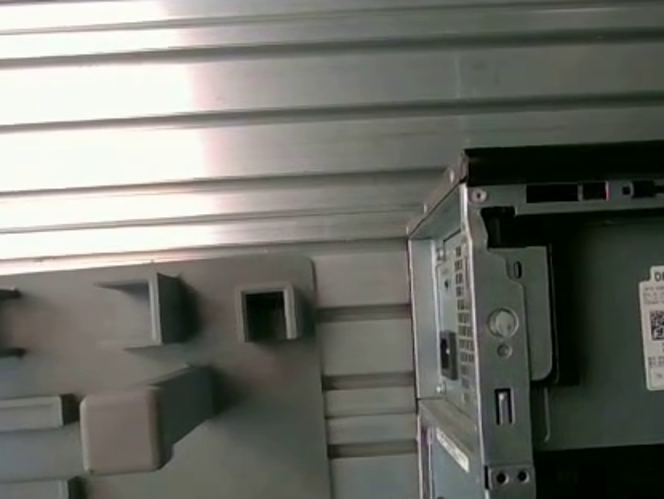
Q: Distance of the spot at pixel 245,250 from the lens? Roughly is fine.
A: 38 cm
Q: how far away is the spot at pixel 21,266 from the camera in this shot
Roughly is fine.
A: 38 cm
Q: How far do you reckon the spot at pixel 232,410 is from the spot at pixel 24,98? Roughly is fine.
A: 22 cm
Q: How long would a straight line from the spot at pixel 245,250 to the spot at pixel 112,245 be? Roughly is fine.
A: 8 cm
